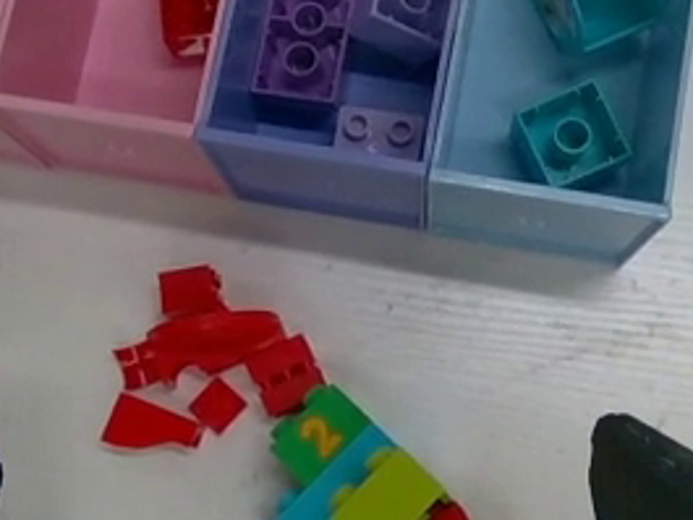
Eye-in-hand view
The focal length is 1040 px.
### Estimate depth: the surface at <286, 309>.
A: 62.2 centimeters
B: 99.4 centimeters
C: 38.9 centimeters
C

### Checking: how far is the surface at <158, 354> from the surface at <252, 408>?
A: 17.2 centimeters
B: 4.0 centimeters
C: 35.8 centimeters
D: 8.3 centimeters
B

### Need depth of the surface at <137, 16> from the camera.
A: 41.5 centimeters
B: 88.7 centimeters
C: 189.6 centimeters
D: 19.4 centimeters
A

